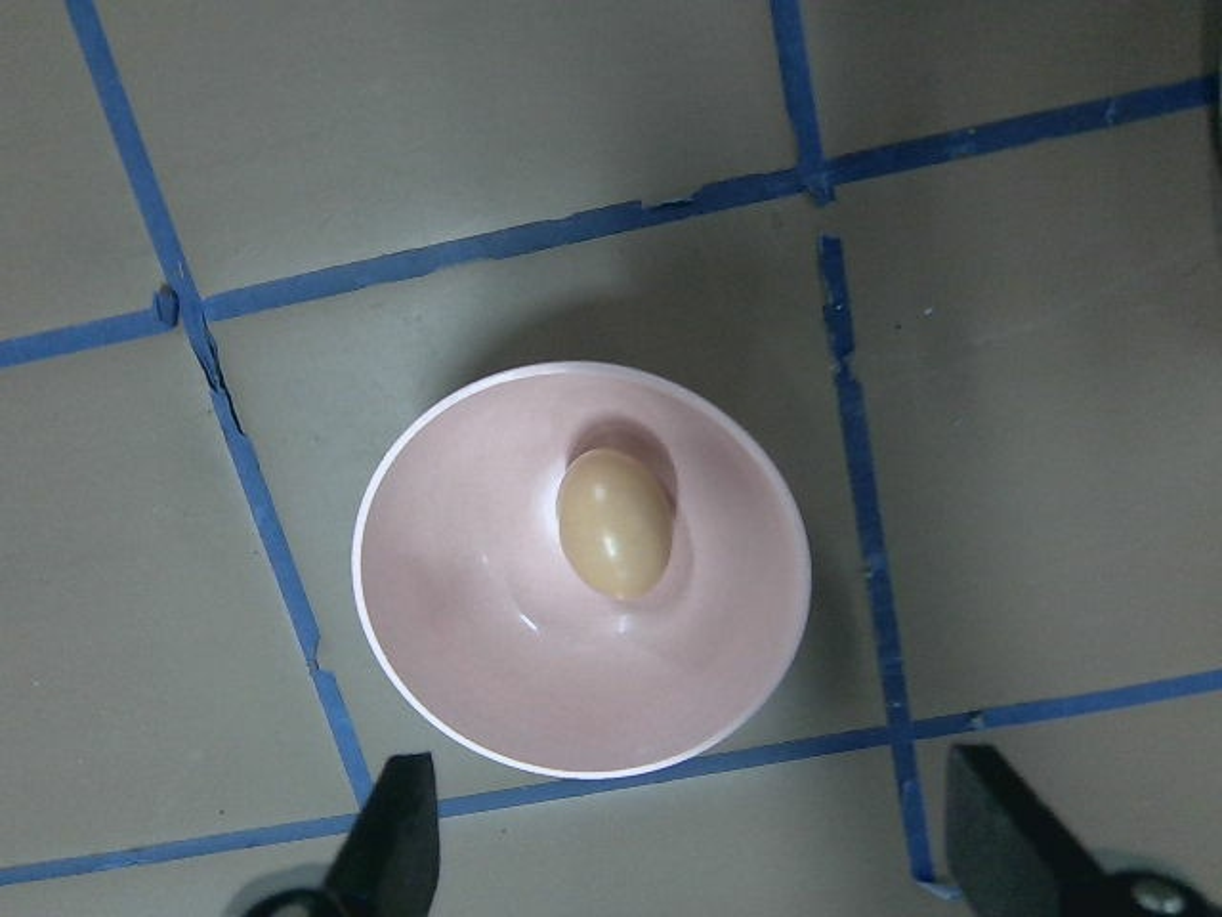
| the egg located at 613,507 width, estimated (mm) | 41 |
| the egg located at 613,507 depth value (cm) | 31.5 |
